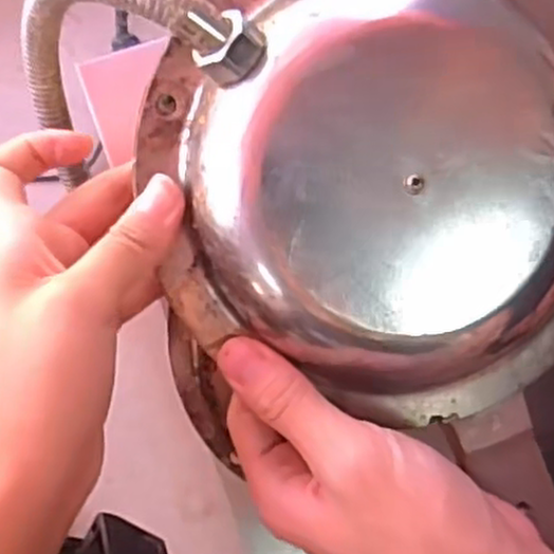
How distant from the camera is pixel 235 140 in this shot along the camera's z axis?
0.918 ft

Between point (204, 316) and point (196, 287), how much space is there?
0.012 meters

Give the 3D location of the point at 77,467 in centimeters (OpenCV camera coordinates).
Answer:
(-6.9, 6.7, 28.3)

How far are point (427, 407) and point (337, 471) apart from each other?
0.197 feet

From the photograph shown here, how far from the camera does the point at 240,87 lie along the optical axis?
10.86 inches

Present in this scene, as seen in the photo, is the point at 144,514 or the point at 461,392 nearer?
the point at 461,392

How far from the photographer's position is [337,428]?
27.4 cm

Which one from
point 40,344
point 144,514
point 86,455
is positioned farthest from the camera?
point 144,514

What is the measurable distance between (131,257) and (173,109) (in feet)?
0.188

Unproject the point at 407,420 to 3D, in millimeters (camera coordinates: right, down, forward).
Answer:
(52, 57, 313)

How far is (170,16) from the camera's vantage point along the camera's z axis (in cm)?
26.4

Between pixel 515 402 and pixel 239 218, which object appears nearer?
pixel 239 218

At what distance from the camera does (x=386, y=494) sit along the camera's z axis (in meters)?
0.260

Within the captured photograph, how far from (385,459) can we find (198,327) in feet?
0.285

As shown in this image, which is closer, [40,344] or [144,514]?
[40,344]

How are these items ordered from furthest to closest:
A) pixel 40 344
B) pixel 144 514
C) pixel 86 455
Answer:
pixel 144 514, pixel 86 455, pixel 40 344

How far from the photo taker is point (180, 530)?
554 mm

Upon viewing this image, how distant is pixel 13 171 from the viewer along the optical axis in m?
0.315

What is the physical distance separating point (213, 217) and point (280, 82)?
0.052m

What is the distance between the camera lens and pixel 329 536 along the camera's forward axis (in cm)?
28.4

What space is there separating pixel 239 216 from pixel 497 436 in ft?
0.452

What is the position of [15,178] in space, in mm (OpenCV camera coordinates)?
(-100, -38, 313)

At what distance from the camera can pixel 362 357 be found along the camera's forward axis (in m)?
0.292
